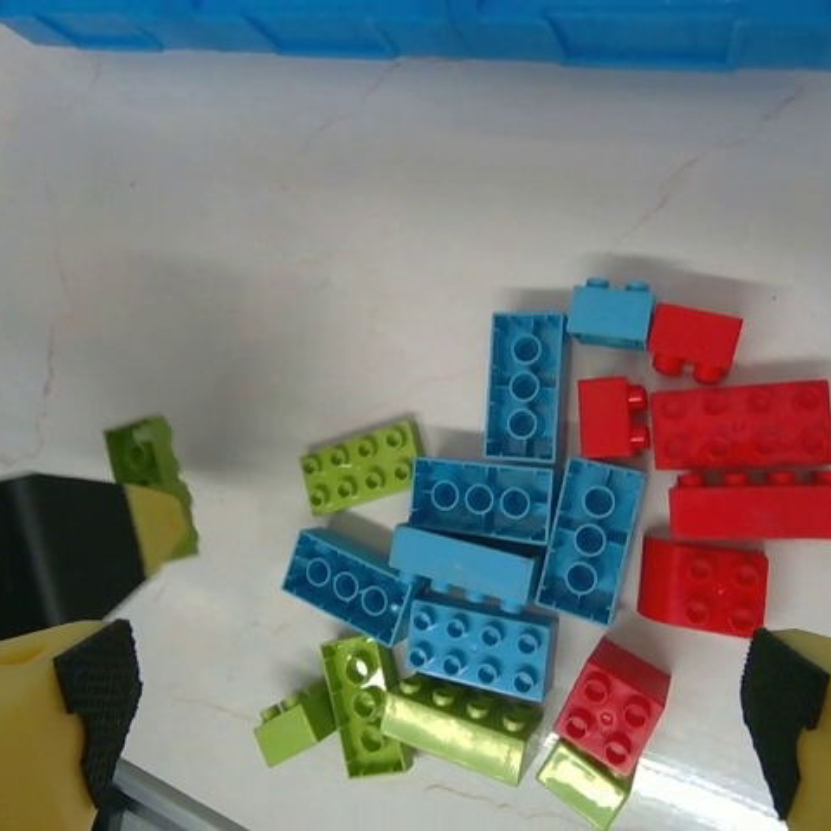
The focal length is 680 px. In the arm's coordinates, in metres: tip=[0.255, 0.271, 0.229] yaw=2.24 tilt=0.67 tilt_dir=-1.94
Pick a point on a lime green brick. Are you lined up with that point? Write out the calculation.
Lime green brick: pixel (359, 667)
Going straight down, the gripper lands at: (621, 543)
Gap right in the image: about -0.126 m
Gap up in the image: about -0.065 m
Image right, in the arm's axes = (cos(yaw), sin(yaw)) = (cos(2.24), sin(2.24)) = (-0.620, 0.784)
Image up, in the arm's axes = (-sin(yaw), cos(yaw)) = (-0.784, -0.620)
Move = gap right * image right + gap up * image up = -0.126 * (-0.620, 0.784) + (-0.065) * (-0.784, -0.620) = (0.129, -0.058) m
Goal = tip + move = (0.255, 0.271) + (0.129, -0.058) = (0.384, 0.213) m
Distance to move = sqrt(0.129^2 + (-0.058)^2) = 0.141 m
Lined up (within 0.02 m)? 0.141 >= 0.02, so no
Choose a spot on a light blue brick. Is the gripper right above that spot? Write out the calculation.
Light blue brick: pixel (601, 494)
Going straight down, the gripper lands at: (621, 543)
Gap right in the image: about -0.007 m
Gap up in the image: about 0.020 m
Image right, in the arm's axes = (cos(yaw), sin(yaw)) = (cos(2.24), sin(2.24)) = (-0.620, 0.784)
Image up, in the arm's axes = (-sin(yaw), cos(yaw)) = (-0.784, -0.620)
Move = gap right * image right + gap up * image up = -0.007 * (-0.620, 0.784) + 0.020 * (-0.784, -0.620) = (-0.011, -0.018) m
Goal = tip + move = (0.255, 0.271) + (-0.011, -0.018) = (0.244, 0.253) m
Distance to move = sqrt((-0.011)^2 + (-0.018)^2) = 0.021 m
Lined up (within 0.02 m)? 0.021 >= 0.02, so no
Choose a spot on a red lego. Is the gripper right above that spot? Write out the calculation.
Red lego: pixel (764, 425)
Going straight down, the gripper lands at: (621, 543)
Gap right in the image: about 0.054 m
Gap up in the image: about 0.046 m
Image right, in the arm's axes = (cos(yaw), sin(yaw)) = (cos(2.24), sin(2.24)) = (-0.620, 0.784)
Image up, in the arm's axes = (-sin(yaw), cos(yaw)) = (-0.784, -0.620)
Move = gap right * image right + gap up * image up = 0.054 * (-0.620, 0.784) + 0.046 * (-0.784, -0.620) = (-0.070, 0.014) m
Goal = tip + move = (0.255, 0.271) + (-0.070, 0.014) = (0.185, 0.285) m
Distance to move = sqrt((-0.070)^2 + 0.014^2) = 0.071 m
Lined up (within 0.02 m)? 0.071 >= 0.02, so no
